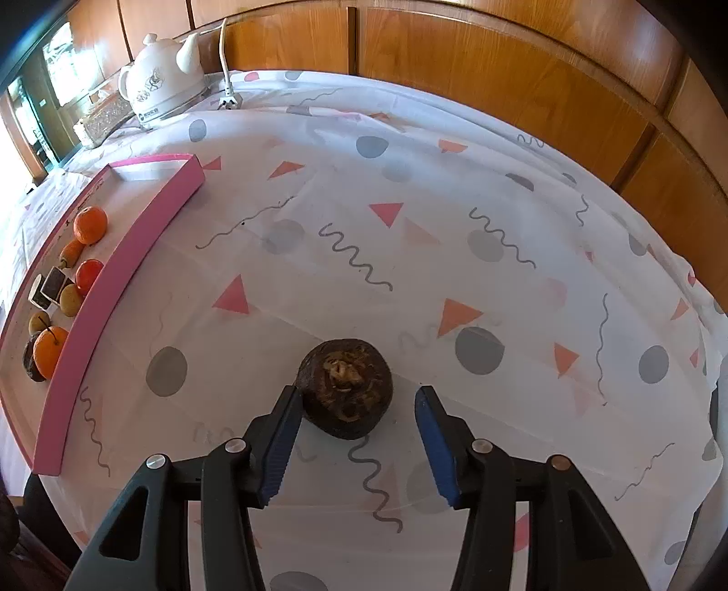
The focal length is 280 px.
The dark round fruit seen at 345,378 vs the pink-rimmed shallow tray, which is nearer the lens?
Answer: In this photo, of the dark round fruit seen at 345,378 and the pink-rimmed shallow tray, the one closer to the camera is the dark round fruit.
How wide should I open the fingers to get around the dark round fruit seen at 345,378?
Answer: From the image, the width of the dark round fruit seen at 345,378 is estimated at 0.045m.
